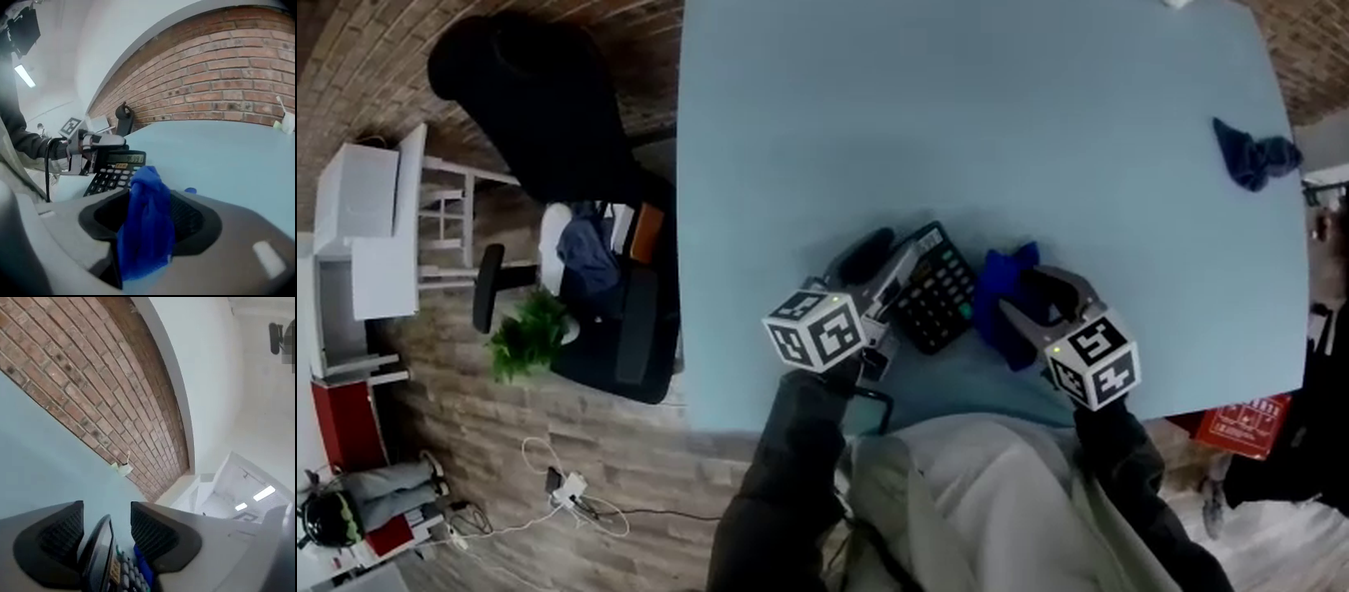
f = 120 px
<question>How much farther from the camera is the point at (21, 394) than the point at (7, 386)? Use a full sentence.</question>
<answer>The extra depth of the point at (21, 394) over the point at (7, 386) is 7.0 centimeters.</answer>
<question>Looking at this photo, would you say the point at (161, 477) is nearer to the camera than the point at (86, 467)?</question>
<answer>Nope.</answer>
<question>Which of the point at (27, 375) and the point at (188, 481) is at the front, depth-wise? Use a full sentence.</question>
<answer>The nearer to the camera, of the point at (27, 375) and the point at (188, 481), is the point at (27, 375).</answer>
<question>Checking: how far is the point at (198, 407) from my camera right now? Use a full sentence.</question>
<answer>The point at (198, 407) is at a depth of 91.5 centimeters.</answer>
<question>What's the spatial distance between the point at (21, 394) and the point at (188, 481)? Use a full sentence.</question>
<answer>From the point at (21, 394) to the point at (188, 481) it is 202.1 centimeters.</answer>
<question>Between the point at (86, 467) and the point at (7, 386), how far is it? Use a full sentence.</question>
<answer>Measured point to point, the point at (7, 386) and the point at (86, 467) are 40.7 centimeters apart.</answer>
